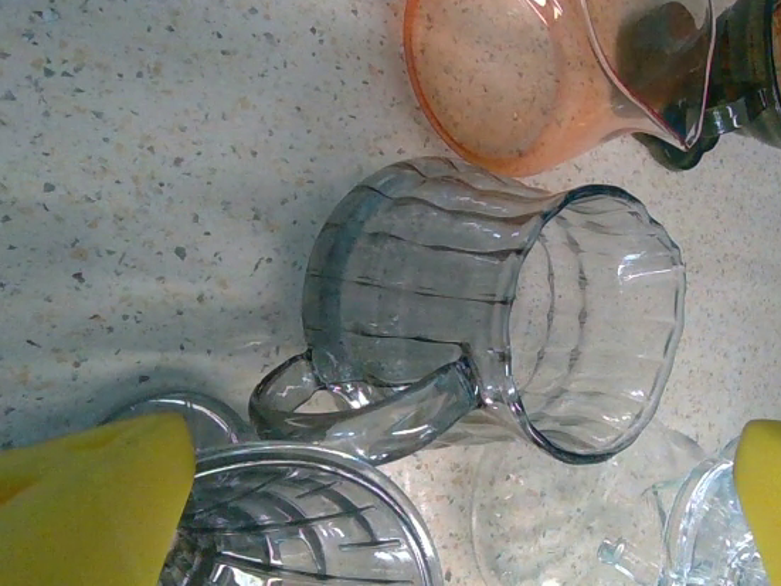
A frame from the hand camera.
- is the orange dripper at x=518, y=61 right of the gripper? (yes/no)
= Yes
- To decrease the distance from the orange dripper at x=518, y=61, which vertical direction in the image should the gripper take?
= up
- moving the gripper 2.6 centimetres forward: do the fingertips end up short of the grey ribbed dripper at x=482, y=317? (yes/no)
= Yes
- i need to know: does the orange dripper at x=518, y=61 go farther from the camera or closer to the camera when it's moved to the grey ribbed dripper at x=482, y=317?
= closer
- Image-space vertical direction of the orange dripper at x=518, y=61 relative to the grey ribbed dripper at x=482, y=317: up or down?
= up
